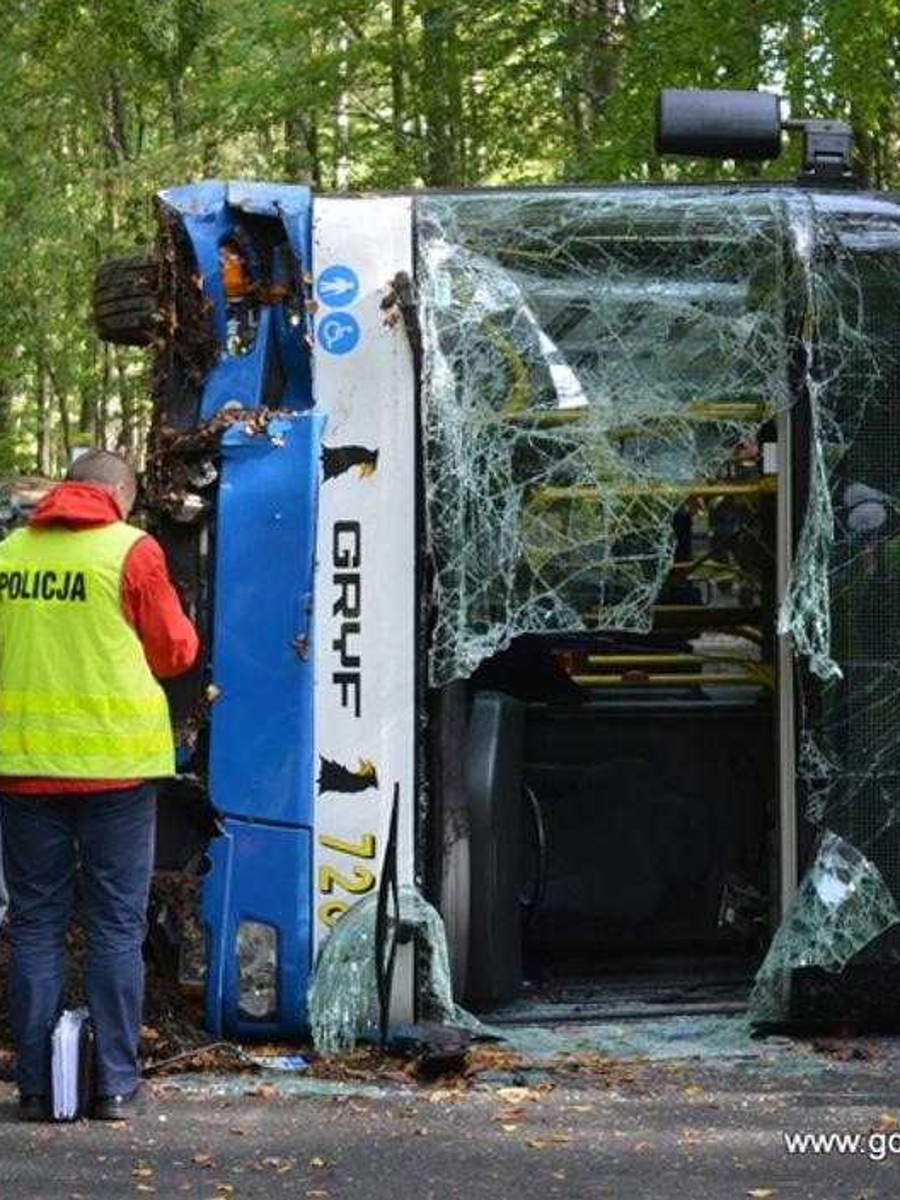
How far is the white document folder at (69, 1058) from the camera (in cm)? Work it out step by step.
Edge pixels: (71, 1009), (71, 1122)
Actual size ≈ 32.7 cm
Size in the image = 1122 - 1009 = 113 px
Focal length ≈ 2460 px
Distance = focal length * actual size / size in the image = 2460 * 32.7 / 113 = 711.9 cm
